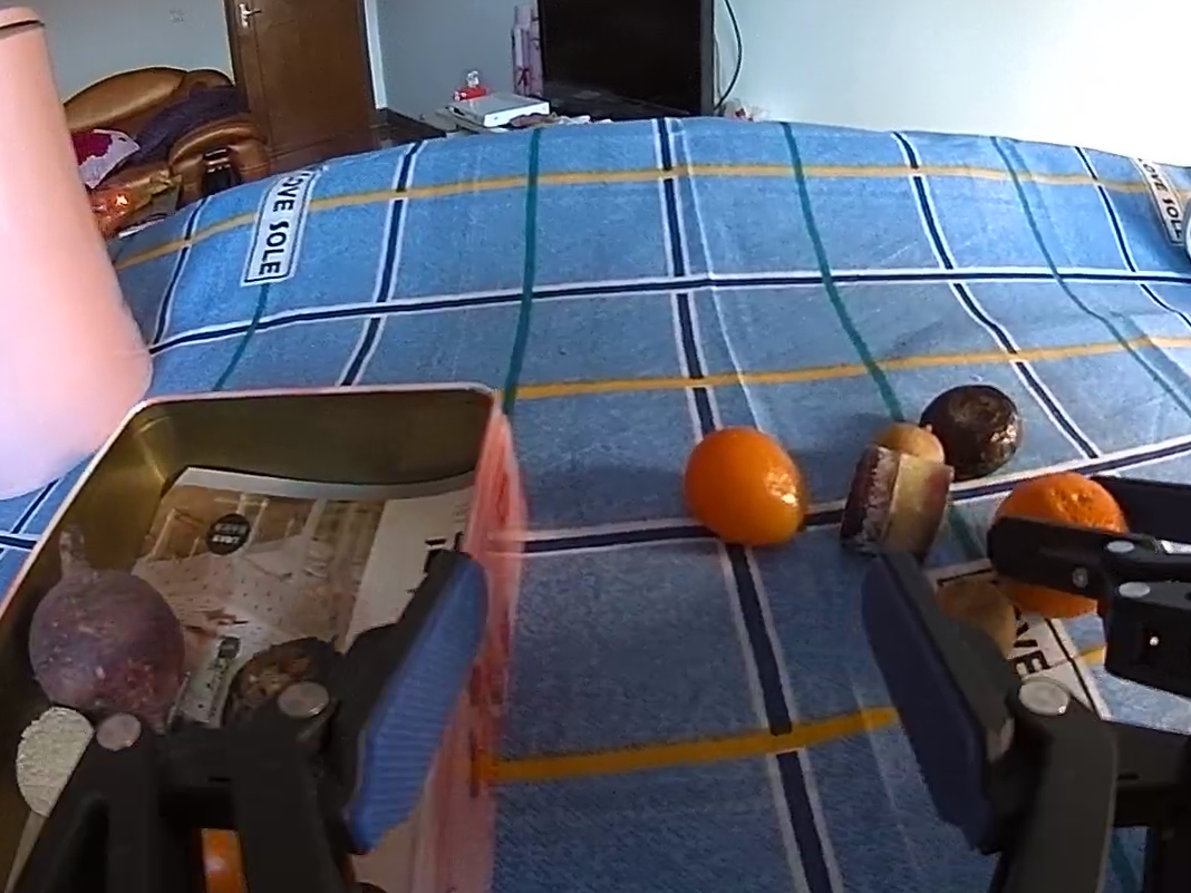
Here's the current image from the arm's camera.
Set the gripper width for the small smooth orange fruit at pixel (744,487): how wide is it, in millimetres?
Maybe 37 mm.
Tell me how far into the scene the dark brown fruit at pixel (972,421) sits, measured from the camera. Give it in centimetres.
Depth: 23.1 cm.
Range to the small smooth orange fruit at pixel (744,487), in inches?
The depth is 7.9 in.
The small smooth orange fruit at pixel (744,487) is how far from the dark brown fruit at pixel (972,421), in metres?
About 0.094 m apart.
